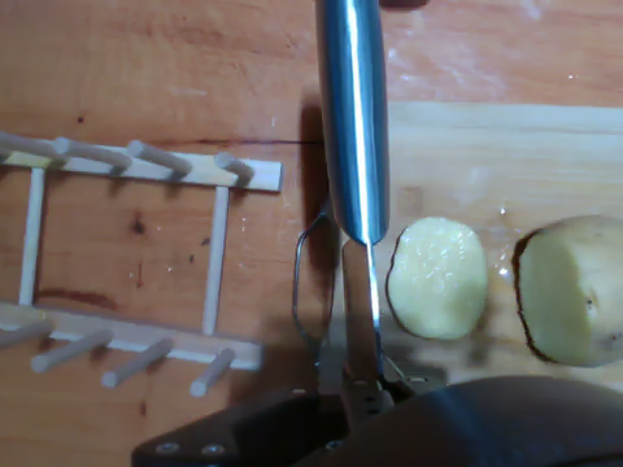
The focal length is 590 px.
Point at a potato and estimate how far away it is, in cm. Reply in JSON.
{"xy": [595, 260], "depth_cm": 30.8}
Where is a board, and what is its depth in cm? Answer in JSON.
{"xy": [502, 167], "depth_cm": 37.2}
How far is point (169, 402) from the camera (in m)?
0.415
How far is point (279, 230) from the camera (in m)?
0.405
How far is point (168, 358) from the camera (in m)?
0.414
